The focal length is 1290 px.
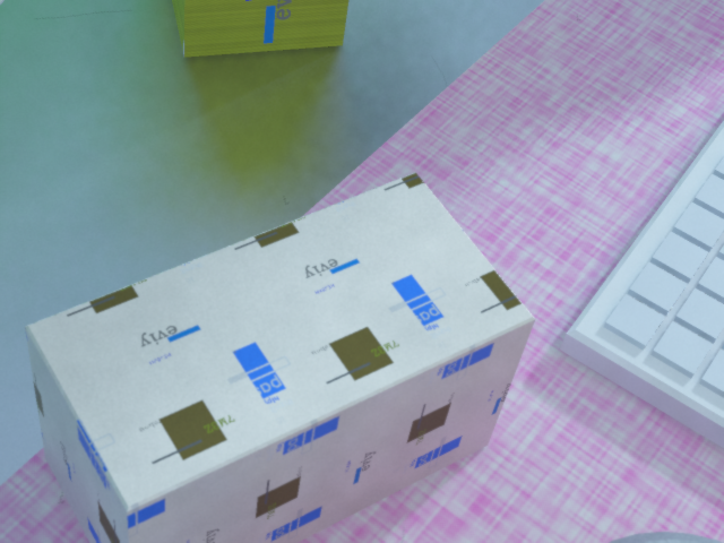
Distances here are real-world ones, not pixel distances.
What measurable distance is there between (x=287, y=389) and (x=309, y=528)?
0.228ft

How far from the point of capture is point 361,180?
504 millimetres

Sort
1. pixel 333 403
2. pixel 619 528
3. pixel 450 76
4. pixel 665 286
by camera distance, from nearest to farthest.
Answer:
pixel 333 403 → pixel 619 528 → pixel 665 286 → pixel 450 76

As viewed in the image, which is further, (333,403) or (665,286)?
(665,286)

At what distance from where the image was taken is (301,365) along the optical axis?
14.08 inches

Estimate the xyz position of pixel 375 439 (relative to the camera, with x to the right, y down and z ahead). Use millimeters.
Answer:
(4, 49, 379)

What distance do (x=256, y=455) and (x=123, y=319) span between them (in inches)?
2.18

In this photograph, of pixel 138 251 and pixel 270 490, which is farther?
pixel 138 251

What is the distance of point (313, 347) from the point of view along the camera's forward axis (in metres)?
0.362

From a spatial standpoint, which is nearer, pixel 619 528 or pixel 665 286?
pixel 619 528

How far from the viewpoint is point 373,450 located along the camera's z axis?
0.384 meters

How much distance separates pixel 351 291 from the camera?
1.232 ft

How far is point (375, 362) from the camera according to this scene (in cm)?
36.1

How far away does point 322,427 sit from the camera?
13.87 inches

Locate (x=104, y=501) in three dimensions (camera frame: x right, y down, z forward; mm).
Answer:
(-70, 62, 348)

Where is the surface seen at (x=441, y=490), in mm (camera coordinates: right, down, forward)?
(26, 72, 424)

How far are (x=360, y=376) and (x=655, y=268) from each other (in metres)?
0.160

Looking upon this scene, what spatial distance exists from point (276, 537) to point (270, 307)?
0.075m

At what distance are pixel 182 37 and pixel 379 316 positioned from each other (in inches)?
8.32

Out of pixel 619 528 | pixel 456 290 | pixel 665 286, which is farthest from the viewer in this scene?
pixel 665 286

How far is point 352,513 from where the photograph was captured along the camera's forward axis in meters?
0.413

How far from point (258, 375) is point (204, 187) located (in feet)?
0.514

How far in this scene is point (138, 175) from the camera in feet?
1.623
